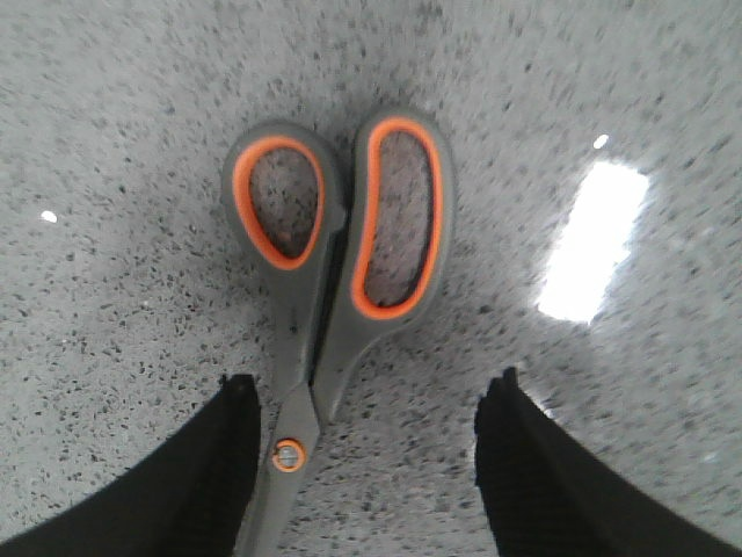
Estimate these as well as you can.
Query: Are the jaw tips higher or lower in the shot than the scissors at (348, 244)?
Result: lower
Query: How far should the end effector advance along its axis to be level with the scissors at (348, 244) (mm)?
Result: 78
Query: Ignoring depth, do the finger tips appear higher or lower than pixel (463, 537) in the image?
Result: higher
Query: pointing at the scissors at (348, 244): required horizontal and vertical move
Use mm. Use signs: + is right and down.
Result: [-6, -10]
